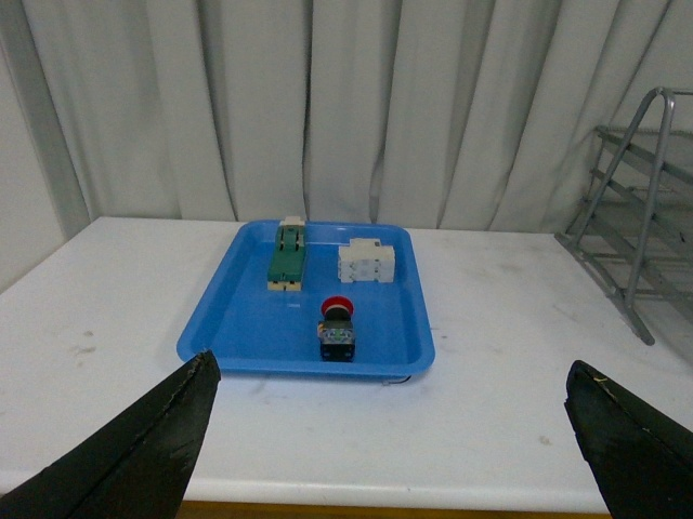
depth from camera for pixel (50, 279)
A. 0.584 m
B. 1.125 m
A

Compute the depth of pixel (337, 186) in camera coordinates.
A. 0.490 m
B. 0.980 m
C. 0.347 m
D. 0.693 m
D

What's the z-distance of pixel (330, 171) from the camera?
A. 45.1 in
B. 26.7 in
B

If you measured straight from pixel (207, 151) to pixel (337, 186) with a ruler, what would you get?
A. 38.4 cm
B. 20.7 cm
B

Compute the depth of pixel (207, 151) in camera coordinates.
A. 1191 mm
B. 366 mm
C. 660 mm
C

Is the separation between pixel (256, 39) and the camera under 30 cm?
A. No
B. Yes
A

